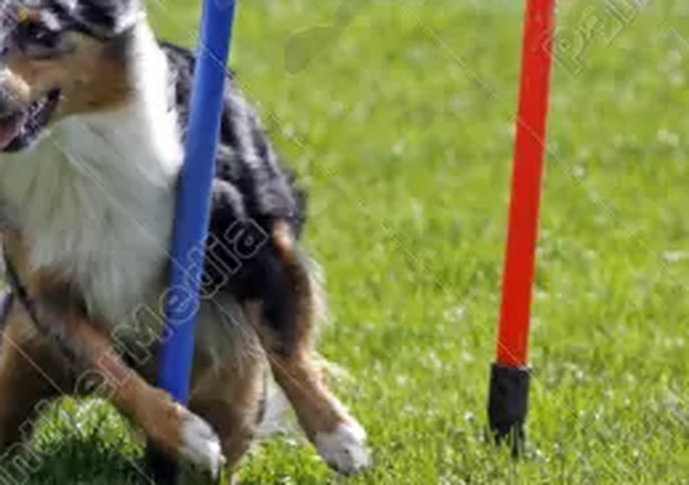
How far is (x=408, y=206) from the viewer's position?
29.3 ft

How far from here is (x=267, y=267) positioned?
19.0 feet

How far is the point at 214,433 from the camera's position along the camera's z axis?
569 centimetres

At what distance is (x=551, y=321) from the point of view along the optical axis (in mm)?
7498

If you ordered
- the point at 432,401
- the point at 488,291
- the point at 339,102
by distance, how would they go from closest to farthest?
1. the point at 432,401
2. the point at 488,291
3. the point at 339,102

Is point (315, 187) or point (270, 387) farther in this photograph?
point (315, 187)

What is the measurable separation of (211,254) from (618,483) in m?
1.06

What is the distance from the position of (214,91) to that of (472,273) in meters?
2.70

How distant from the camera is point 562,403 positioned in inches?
258

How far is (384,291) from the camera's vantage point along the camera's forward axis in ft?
25.8

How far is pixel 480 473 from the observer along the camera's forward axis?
5825 mm

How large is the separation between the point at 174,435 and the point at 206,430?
73mm

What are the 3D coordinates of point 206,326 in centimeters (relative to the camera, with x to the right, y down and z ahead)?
(-32, 20, 585)

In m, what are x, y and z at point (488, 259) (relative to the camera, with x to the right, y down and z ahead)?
(0.47, 0.06, 8.30)

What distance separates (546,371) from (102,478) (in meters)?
1.56

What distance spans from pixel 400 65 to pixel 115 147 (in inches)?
239

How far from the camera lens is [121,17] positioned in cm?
561

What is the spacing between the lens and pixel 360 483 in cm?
577

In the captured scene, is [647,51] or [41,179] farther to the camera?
[647,51]

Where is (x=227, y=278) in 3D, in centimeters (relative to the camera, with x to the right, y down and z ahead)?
(-27, 8, 578)

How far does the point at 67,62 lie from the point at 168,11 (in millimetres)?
6517

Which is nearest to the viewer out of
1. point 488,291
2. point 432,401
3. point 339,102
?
point 432,401

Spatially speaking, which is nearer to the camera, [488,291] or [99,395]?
[99,395]
